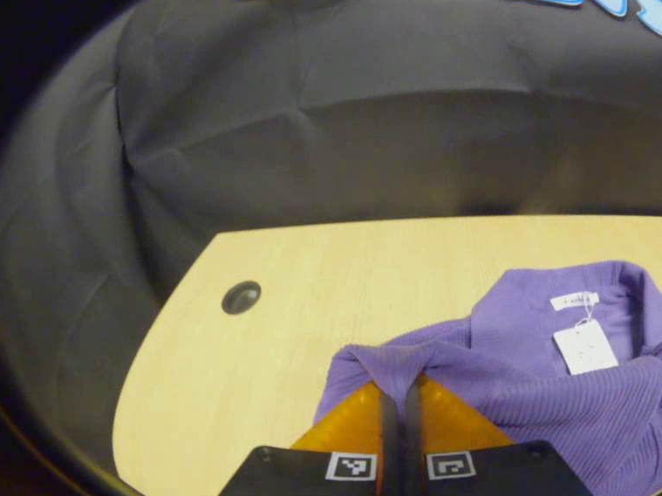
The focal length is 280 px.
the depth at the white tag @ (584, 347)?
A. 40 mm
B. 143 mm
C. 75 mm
B. 143 mm
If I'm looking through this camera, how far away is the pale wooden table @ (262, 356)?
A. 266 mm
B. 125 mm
A. 266 mm
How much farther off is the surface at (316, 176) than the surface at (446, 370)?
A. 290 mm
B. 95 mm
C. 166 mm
A. 290 mm
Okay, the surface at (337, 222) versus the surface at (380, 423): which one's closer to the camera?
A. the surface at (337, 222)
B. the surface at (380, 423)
B. the surface at (380, 423)
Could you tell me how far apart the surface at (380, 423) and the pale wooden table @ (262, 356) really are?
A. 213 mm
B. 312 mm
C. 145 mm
A. 213 mm
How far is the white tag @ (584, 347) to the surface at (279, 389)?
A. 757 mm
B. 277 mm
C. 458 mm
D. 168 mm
B. 277 mm
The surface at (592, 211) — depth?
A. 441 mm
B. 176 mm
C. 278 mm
C. 278 mm
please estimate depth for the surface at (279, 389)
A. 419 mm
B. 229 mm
B. 229 mm
